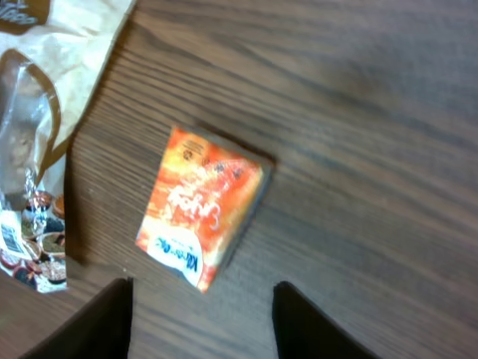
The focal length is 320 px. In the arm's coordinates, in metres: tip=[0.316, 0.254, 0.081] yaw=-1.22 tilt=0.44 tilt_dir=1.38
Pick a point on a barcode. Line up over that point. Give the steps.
Barcode: pixel (10, 237)
Spot straight below the gripper: (267, 211)
Gap right in the picture: about -0.158 m
Gap up in the picture: about -0.026 m
Picture right, in the arm's axes = (cos(yaw), sin(yaw)) = (cos(-1.22), sin(-1.22)) = (0.344, -0.939)
Picture up, in the arm's axes = (-sin(yaw), cos(yaw)) = (0.939, 0.344)
Move = gap right * picture right + gap up * picture up = -0.158 * (0.344, -0.939) + (-0.026) * (0.939, 0.344) = (-0.079, 0.139) m
New position = tip + move = (0.316, 0.254) + (-0.079, 0.139) = (0.237, 0.393) m
Distance to move = sqrt((-0.079)^2 + 0.139^2) = 0.160 m
Lined up before the move (within 0.02 m)? 0.160 >= 0.02, so no
